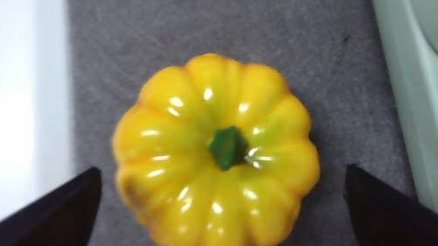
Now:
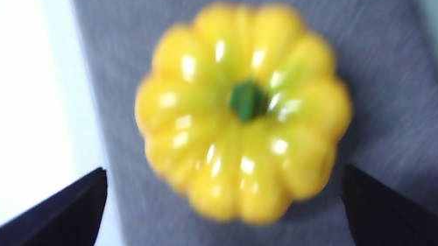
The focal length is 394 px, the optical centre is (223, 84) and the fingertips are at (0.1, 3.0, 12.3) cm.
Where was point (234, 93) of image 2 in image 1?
[215, 139]
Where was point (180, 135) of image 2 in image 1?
[155, 168]
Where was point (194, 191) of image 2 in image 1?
[160, 225]
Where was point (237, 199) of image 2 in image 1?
[202, 240]
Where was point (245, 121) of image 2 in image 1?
[222, 166]
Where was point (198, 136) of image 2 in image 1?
[173, 172]
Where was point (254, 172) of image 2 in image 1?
[222, 217]
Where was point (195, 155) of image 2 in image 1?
[167, 190]
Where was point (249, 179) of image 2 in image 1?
[216, 222]
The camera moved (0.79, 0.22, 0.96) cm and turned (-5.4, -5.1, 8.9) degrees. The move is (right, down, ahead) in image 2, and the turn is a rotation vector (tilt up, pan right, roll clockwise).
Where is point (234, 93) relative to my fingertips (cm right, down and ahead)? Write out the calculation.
Same point in image 1: (215, 139)
Lens distortion: small
Without the rotation = (215, 139) rotated by (5.4, 5.1, -8.9) degrees = (256, 100)
Disparity in x = 256 - 234 = 22 px
Pixels from centre = 256 - 223 = 33 px
Depth = (focal length * move right - pixels from centre * move ahead) / disparity = (394 * 0.79 - 33 * 0.96) / 22 = (311.26 - 31.68) / 22 = 279.58 / 22 = 12.7 cm
Right of the camera = (x - centre x) * depth / focal length = (234 - 223) * 12.7 / 394 = 0.4 cm
Down from the camera = (y - centre y) * depth / focal length = (93 - 84) * 12.7 / 394 = 0.3 cm
From the fingertips = (right, down, depth) - fingertips = (0.4, 0.3, 12.7) - (0.1, 3.0, 12.3) = (0.3, -2.7, 0.4) cm
Between the fingers? no
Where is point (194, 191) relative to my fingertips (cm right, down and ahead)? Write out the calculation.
Same point in image 1: (160, 225)
Lens distortion: small
Without the rotation = (160, 225) rotated by (5.4, 5.1, -8.9) degrees = (216, 189)
Disparity in x = 216 - 194 = 22 px
Pixels from centre = 216 - 223 = -7 px
Depth = (focal length * move right - pixels from centre * move ahead) / disparity = (394 * 0.79 - (-7) * 0.96) / 22 = (311.26 - (-6.72)) / 22 = 317.98 / 22 = 14.5 cm
Right of the camera = (x - centre x) * depth / focal length = (194 - 223) * 14.5 / 394 = -1.1 cm
Down from the camera = (y - centre y) * depth / focal length = (191 - 84) * 14.5 / 394 = 3.9 cm
From the fingertips = (right, down, depth) - fingertips = (-1.1, 3.9, 14.5) - (0.1, 3.0, 12.3) = (-1.2, 0.9, 2.2) cm
Between the fingers? no
